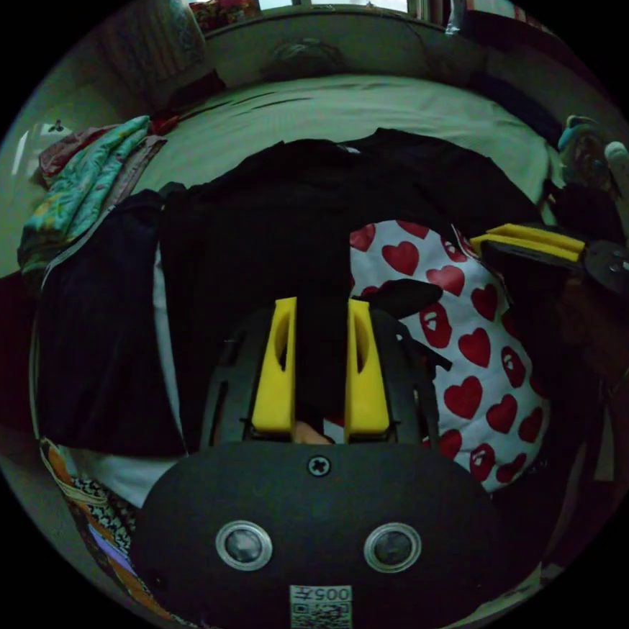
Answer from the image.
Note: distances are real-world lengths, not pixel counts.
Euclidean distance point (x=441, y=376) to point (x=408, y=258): 11cm
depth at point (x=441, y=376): 14cm
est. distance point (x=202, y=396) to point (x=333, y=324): 13cm
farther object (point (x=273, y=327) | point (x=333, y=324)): Point (x=333, y=324)
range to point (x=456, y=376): 14cm
